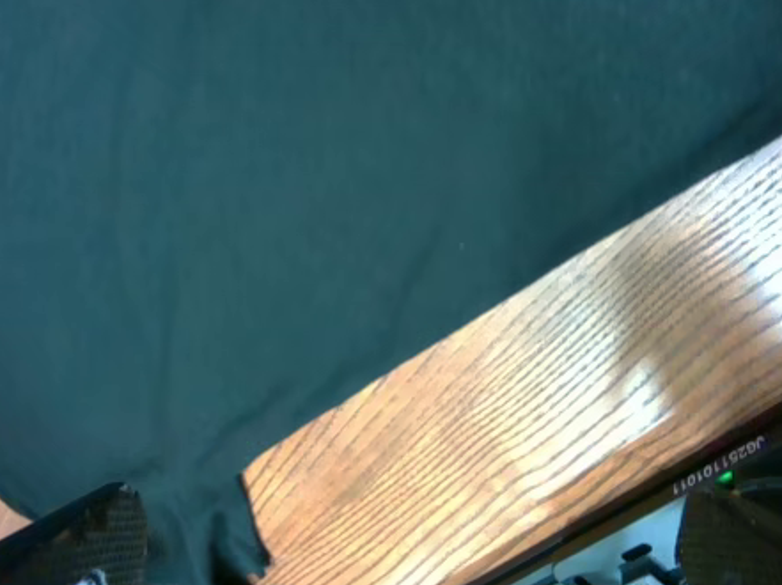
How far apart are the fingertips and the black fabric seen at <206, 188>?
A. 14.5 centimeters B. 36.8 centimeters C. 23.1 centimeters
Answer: C.
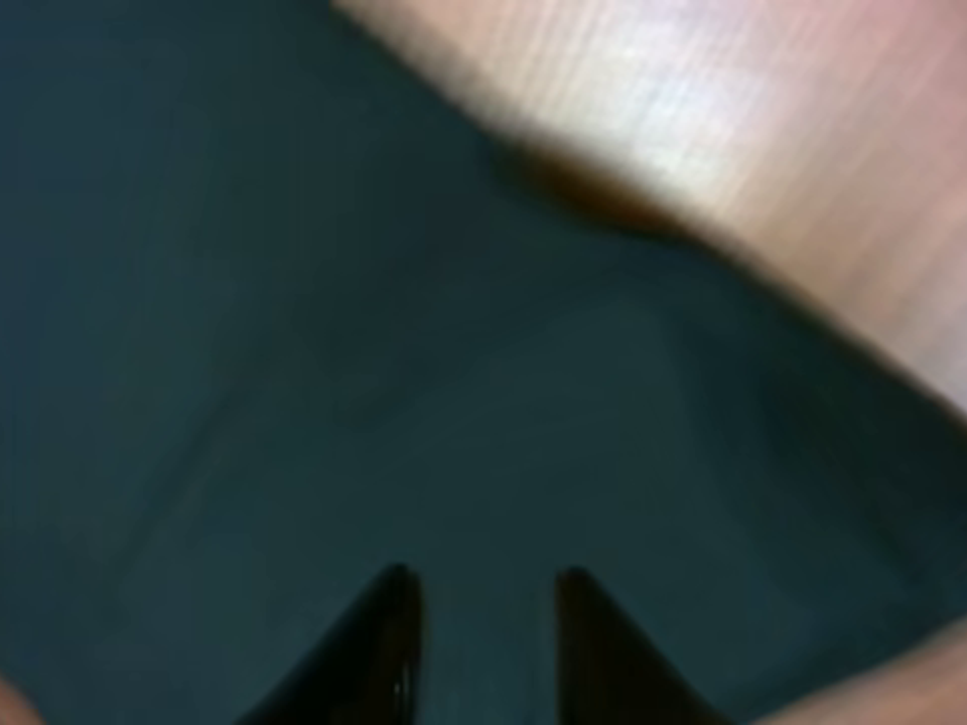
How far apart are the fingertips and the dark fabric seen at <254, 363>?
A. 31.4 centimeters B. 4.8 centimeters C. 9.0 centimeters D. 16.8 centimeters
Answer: D.
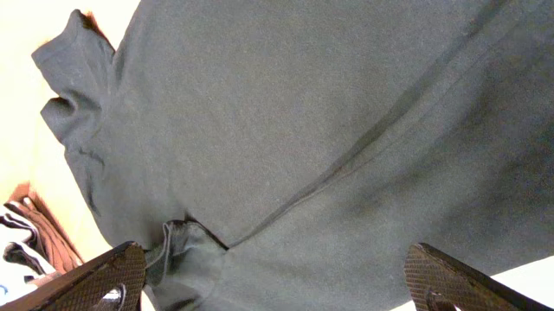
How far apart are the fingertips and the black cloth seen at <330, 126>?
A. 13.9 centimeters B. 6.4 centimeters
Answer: A.
